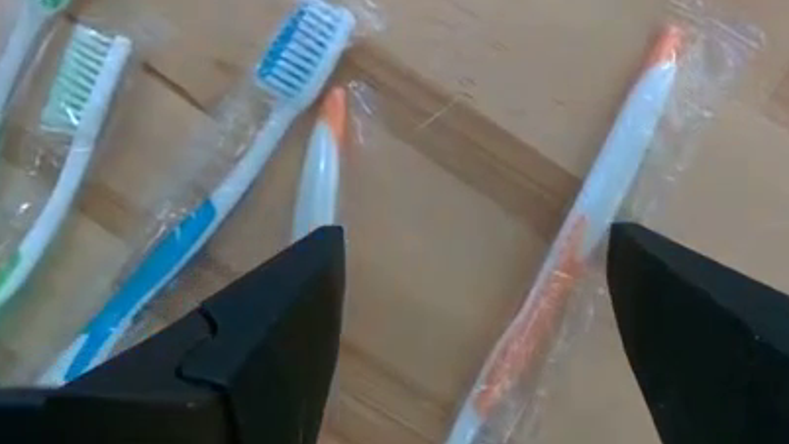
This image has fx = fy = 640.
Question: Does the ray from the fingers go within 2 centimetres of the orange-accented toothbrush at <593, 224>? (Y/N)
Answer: N

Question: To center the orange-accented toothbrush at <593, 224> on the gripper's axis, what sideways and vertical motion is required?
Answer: right 35 millimetres, down 27 millimetres

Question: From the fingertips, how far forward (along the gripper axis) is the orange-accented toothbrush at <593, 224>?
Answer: ~64 millimetres

